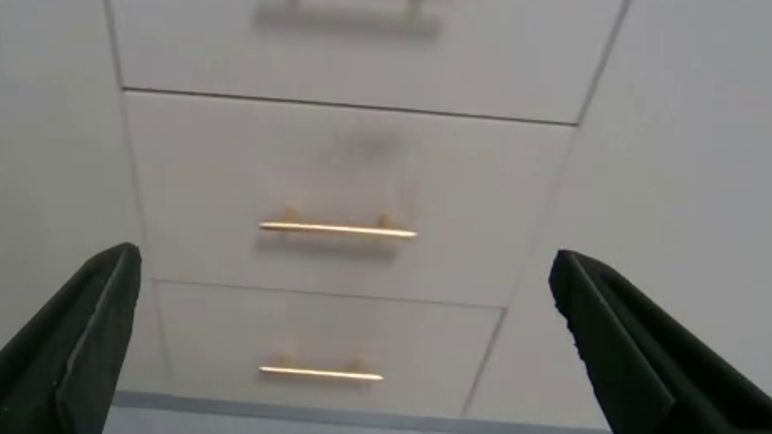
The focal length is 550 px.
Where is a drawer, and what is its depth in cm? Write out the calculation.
Pixel: (485, 50)
Opposite edges: (119, 50), (602, 50)
Span in the image = 602 - 119 = 483 px
Physical span ~ 34.8 cm
Depth = focal length * physical span / span in the image = 550 * 34.8 / 483 = 39.6 cm
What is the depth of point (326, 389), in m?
0.653
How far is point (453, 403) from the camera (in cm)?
65.2
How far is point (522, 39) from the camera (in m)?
0.377
